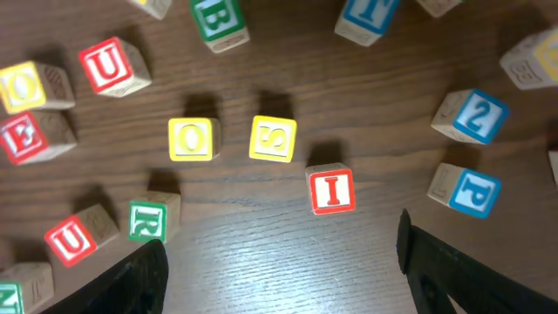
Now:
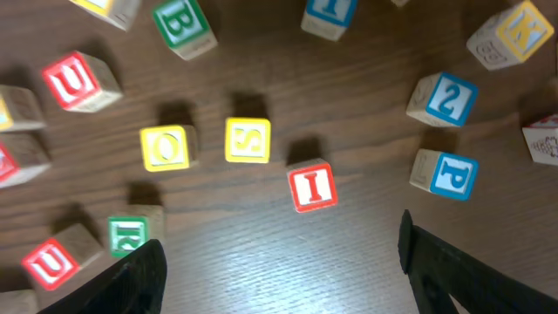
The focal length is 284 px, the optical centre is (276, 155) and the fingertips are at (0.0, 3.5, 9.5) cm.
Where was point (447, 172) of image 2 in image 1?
[469, 188]
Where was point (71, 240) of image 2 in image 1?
[90, 219]
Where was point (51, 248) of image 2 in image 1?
[72, 225]
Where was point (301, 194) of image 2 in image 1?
[320, 197]
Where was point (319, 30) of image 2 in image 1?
[353, 36]
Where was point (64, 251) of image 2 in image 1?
[84, 230]
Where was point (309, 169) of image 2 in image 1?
[330, 173]
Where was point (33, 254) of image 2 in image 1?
[55, 229]
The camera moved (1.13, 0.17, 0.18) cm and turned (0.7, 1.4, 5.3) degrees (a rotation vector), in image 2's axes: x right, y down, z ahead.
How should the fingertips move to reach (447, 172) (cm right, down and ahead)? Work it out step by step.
Match in image 1: (469, 188)
Lens distortion: small
Corrected for the turn = (469, 188) rotated by (-0.7, -1.4, -5.3) degrees = (462, 174)
Parallax in x = 462 - 447 = 15 px
Pixels from centre = 462 - 276 = 186 px
Depth = (focal length * move right - pixels from centre * move ahead) / parallax = (284 * 1.13 - 186 * 0.18) / 15 = (320.92 - 33.48) / 15 = 287.44 / 15 = 19.2 cm
Right of the camera = (x - centre x) * depth / focal length = (447 - 276) * 19.2 / 284 = 11.6 cm
Down from the camera = (y - centre y) * depth / focal length = (172 - 155) * 19.2 / 284 = 1.1 cm
From the fingertips = (right, down, depth) - fingertips = (11.6, 1.1, 19.2) - (0.0, 3.5, 9.5) = (11.6, -2.4, 9.7) cm
Would the fingertips close on that exact spot? no
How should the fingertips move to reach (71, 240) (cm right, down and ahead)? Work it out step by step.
Match in image 1: (90, 219)
Lens distortion: small, but there's too little parallax to triangulate reliably
Depth ~ 20.9 cm
Right of the camera ~ -15.3 cm
Down from the camera ~ 6.3 cm
From the fingertips = (right, down, depth) - fingertips = (-15.3, 6.3, 20.9) - (0.0, 3.5, 9.5) = (-15.3, 2.8, 11.4) cm
Would the fingertips close on that exact spot? no
